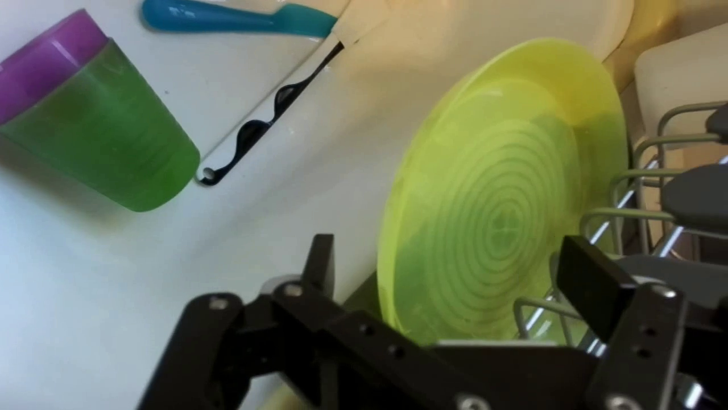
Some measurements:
Which of these two is further from the camera: pixel (x=153, y=293), pixel (x=539, y=29)? pixel (x=539, y=29)
Which lies at the greater depth: pixel (x=555, y=35) or pixel (x=37, y=97)? pixel (x=555, y=35)
Range to pixel (x=141, y=52)? Answer in inches. approx. 11.1in
Is the camera more than 7in away from pixel (x=181, y=68)? yes
How far is pixel (x=539, y=29) away from pixel (x=37, y=97)? Answer in inches. approx. 14.5in
Looking at this photo, what's the depth of pixel (x=425, y=380)? Answer in inches. approx. 2.9in
Measure pixel (x=181, y=68) to pixel (x=141, y=52), straight line. Answer in inches. approx. 1.0in
Work out how far pixel (x=153, y=293) is from pixel (x=555, y=35). Answer in inches. approx. 15.1in
